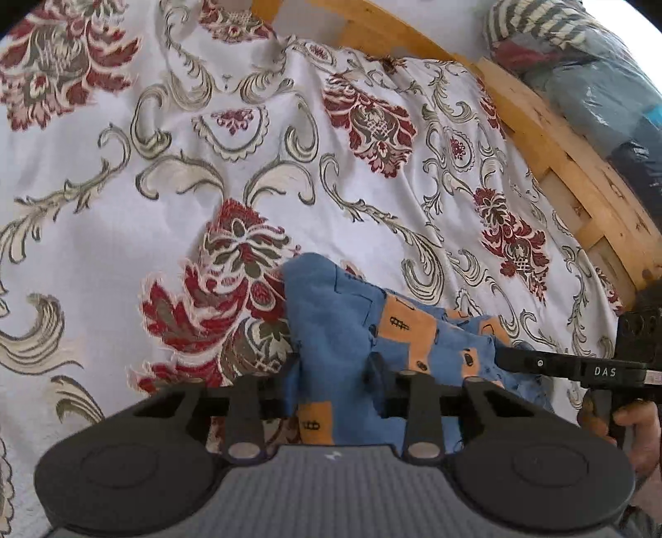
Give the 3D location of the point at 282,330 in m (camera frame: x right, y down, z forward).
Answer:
(-0.031, 0.026, 0.179)

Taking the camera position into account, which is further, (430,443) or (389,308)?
(389,308)

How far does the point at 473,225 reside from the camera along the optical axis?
1.259 ft

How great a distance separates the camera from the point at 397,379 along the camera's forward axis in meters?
0.101

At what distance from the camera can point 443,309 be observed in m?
0.239

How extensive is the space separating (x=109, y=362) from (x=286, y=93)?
267 mm

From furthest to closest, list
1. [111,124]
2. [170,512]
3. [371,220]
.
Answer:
[371,220] → [111,124] → [170,512]

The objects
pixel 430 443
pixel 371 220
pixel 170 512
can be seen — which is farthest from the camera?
pixel 371 220

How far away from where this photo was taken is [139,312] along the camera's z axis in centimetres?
13.0

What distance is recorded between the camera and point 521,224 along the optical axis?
1.333ft

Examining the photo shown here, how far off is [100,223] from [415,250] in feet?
0.840

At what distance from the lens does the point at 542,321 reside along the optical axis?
34.0 centimetres

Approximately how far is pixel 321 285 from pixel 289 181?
0.129m

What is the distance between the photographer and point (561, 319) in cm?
36.6

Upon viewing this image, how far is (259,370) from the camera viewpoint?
15.6cm

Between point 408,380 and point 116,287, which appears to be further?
point 116,287

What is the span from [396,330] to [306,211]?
5.33 inches

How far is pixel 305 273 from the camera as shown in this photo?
0.168m

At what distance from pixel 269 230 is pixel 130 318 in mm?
119

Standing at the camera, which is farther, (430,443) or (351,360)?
(351,360)

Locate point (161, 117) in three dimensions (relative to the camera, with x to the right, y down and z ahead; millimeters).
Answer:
(-137, -134, 189)

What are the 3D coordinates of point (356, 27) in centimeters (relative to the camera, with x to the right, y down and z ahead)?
(4.2, -50.1, 44.0)

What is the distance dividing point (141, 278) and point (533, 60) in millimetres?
809
